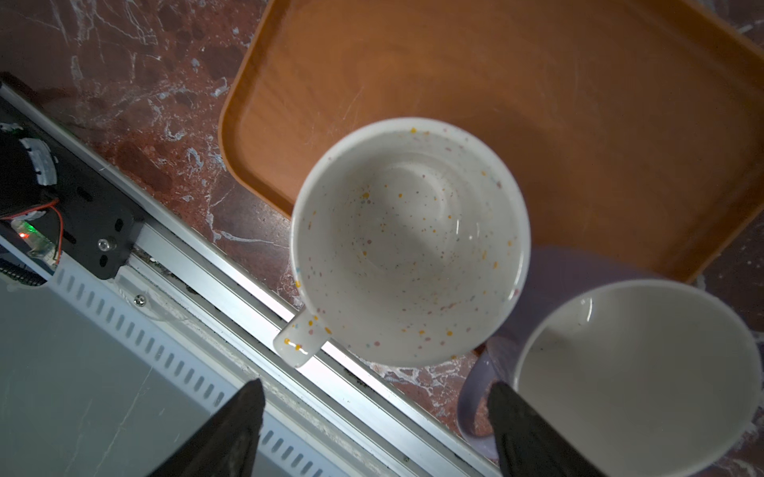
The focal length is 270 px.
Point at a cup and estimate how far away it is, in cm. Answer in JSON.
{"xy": [410, 237], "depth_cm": 18.9}
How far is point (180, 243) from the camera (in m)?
0.23
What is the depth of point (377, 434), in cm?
23.1
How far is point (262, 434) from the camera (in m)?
0.24
